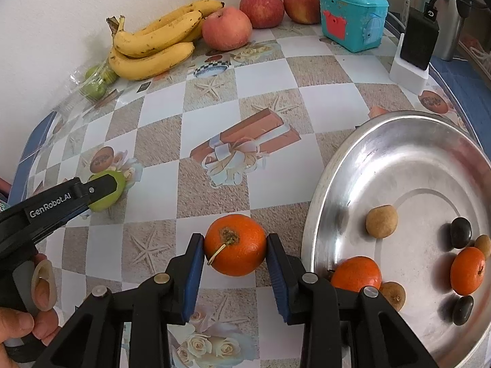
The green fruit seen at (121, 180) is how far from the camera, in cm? Approx. 20.6 centimeters
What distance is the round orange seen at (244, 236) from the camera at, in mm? Approx. 106 millimeters
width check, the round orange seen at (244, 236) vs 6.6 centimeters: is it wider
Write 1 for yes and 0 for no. 0
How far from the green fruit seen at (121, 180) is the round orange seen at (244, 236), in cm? Approx. 16.5 centimeters
